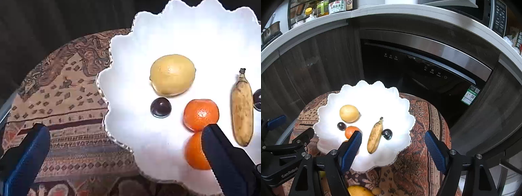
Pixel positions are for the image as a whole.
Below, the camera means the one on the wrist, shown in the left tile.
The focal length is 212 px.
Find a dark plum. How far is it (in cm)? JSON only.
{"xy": [161, 107], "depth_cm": 26.4}
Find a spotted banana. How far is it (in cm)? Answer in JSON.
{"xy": [242, 110], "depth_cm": 23.6}
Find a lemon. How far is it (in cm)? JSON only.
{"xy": [172, 74], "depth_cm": 26.0}
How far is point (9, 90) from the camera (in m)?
0.396
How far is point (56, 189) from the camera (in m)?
0.236
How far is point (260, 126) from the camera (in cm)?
24.0
